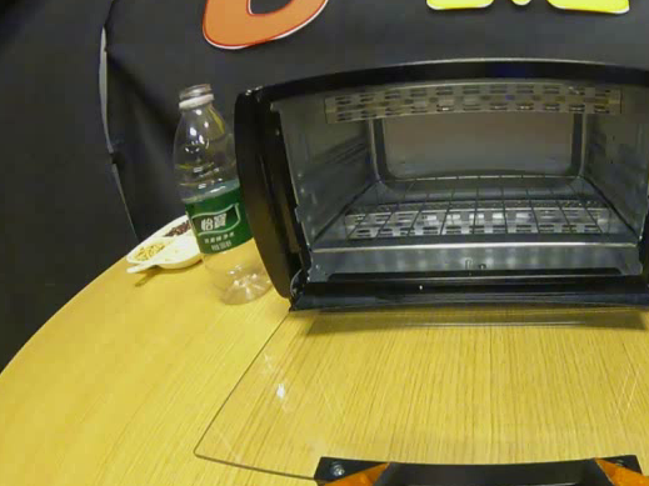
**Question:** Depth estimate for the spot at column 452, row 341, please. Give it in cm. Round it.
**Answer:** It's roughly 23 centimetres from the lens.

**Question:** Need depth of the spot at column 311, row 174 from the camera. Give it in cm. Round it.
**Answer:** Close to 31 centimetres.

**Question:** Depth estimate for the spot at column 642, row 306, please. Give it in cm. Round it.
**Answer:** Its depth is about 19 centimetres.

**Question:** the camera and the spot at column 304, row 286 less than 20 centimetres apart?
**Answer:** Nope

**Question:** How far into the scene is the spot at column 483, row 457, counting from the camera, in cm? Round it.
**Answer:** Roughly 15 centimetres.

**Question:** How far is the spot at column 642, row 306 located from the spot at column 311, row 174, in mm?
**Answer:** It comes to 262 millimetres.

